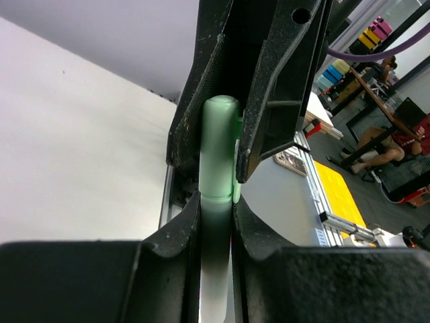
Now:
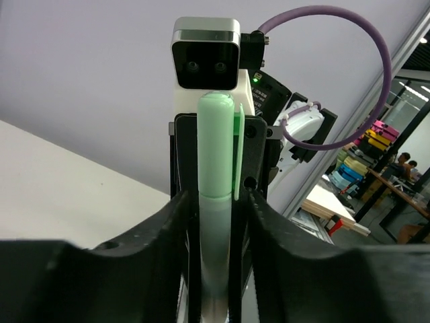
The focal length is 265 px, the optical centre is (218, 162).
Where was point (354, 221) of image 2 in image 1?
[332, 126]
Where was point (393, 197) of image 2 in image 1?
[364, 99]
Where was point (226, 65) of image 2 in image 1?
moved
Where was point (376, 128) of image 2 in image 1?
[371, 22]
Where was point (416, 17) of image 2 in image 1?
out of view
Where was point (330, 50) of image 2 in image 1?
out of view
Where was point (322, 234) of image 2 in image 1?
[299, 137]
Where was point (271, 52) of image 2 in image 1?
out of view
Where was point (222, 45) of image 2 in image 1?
moved
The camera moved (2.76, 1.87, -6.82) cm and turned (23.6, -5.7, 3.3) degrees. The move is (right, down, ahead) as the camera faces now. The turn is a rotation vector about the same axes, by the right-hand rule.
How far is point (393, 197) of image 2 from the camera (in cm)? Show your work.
Match in image 1: (364, 99)
Lens distortion: small
With the camera's turn undone = (364, 99) rotated by (-23.6, 5.7, -3.3) degrees = (397, 200)
Shift in x = 397 - 393 = 4 px, too small to triangulate
Depth by eye: about 405.2 cm
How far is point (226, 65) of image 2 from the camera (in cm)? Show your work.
Match in image 1: it moved, so can't triangulate
Depth by eye: about 16.9 cm
